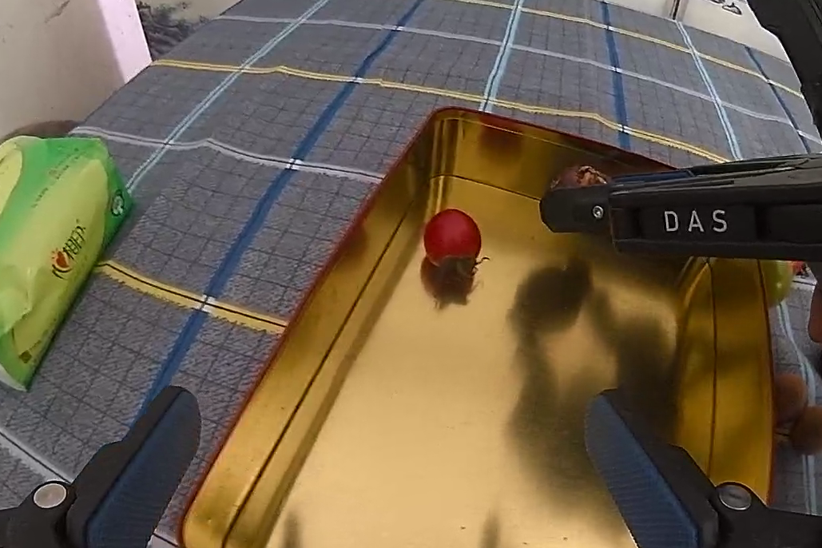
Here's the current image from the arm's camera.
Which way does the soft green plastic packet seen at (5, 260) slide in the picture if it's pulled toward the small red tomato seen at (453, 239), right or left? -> right
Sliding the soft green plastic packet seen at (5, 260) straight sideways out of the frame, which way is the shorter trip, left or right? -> left
